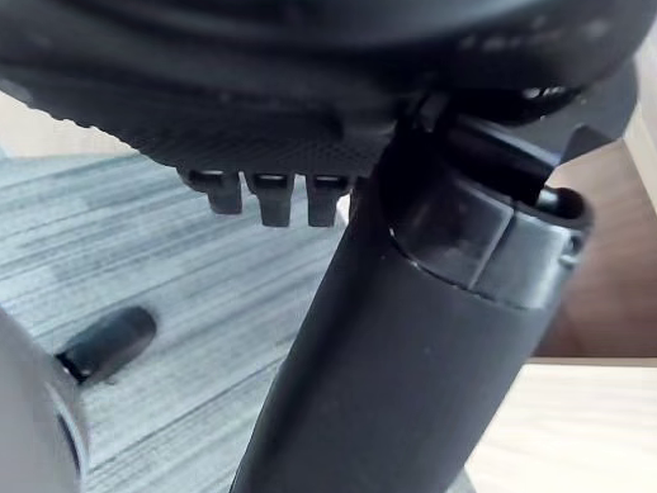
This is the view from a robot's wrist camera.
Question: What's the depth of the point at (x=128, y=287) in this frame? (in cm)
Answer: 53.6 cm.

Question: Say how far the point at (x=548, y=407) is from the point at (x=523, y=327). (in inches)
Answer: 20.0 in.

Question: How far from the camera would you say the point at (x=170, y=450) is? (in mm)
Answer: 501 mm.

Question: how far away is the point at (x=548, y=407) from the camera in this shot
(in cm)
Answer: 44.9 cm.

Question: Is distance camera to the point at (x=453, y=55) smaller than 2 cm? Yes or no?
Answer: No.

